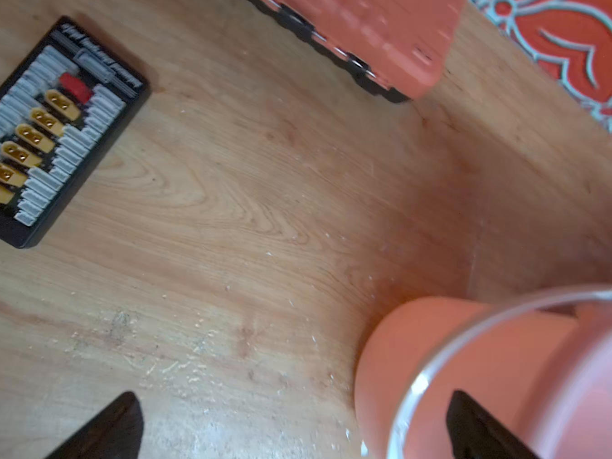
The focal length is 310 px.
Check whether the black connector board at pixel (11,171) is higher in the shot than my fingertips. Yes.
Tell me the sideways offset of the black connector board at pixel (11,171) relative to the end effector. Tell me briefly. 18.9 cm left.
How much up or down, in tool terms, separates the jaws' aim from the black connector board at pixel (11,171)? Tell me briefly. Approximately 3.1 cm up.
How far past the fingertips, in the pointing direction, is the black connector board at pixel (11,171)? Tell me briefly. 13.8 cm from the fingertips.
